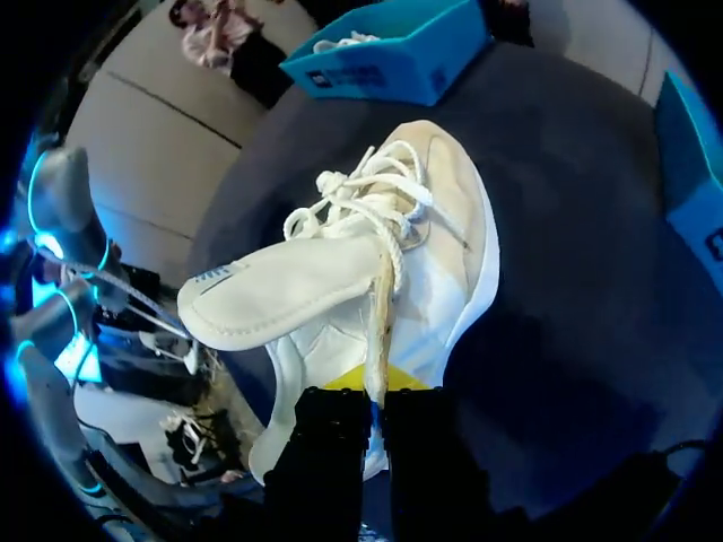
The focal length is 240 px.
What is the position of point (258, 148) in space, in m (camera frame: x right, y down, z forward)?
(-0.336, -0.366, 0.539)

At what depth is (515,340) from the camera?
217 mm

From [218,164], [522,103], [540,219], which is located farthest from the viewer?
[218,164]

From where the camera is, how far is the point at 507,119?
0.841 ft

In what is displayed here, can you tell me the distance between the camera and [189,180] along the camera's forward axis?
46.24 inches

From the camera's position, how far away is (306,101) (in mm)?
488

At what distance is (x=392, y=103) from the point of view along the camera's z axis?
353mm

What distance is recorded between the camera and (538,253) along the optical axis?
8.69 inches

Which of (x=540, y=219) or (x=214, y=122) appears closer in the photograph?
(x=540, y=219)

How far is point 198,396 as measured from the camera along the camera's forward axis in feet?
6.19

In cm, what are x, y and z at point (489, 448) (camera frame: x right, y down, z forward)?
(13.0, 19.8, 19.9)

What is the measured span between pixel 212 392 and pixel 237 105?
8.101 ft

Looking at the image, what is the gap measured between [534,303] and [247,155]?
76.3cm

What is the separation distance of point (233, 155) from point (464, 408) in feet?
6.17

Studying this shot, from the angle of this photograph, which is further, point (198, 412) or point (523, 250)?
point (198, 412)

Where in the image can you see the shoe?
(435, 247)

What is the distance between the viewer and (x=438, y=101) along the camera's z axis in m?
0.31

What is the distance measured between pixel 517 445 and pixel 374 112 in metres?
0.56
